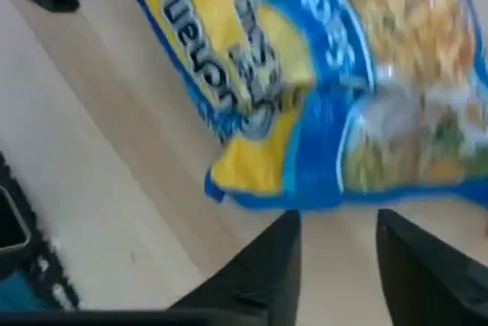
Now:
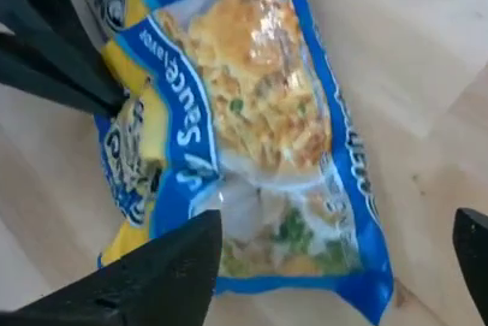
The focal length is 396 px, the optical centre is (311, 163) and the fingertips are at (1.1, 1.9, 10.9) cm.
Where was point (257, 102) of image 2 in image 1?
[408, 19]
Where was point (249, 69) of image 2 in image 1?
out of view
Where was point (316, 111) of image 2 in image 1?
[464, 24]
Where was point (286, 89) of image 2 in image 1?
[434, 6]
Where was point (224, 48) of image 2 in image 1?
out of view
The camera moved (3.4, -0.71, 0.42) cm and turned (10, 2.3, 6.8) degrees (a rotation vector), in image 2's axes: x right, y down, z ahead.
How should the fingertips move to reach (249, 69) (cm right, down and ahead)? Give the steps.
Same point in image 1: out of view, so can't triangulate
Estimated depth ≈ 13.5 cm
Right of the camera = (x - centre x) · depth / focal length = (249 - 311) · 13.5 / 396 = -2.1 cm
Down from the camera = (y - centre y) · depth / focal length = (69 - 163) · 13.5 / 396 = -3.2 cm
Offset = (right, down, depth) - fingertips = (-2.1, -3.2, 13.5) - (1.1, 1.9, 10.9) = (-3.2, -5.1, 2.6) cm
Between the fingers? no
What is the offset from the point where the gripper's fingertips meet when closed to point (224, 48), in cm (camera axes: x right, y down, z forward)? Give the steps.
Same point in image 1: out of view, so can't triangulate
Estimated depth ≈ 13.7 cm
Right of the camera = (x - centre x) · depth / focal length = (224 - 311) · 13.7 / 396 = -3.0 cm
Down from the camera = (y - centre y) · depth / focal length = (48 - 163) · 13.7 / 396 = -4.0 cm
Offset = (right, down, depth) - fingertips = (-3.0, -4.0, 13.7) - (1.1, 1.9, 10.9) = (-4.1, -5.9, 2.8) cm
Between the fingers? no
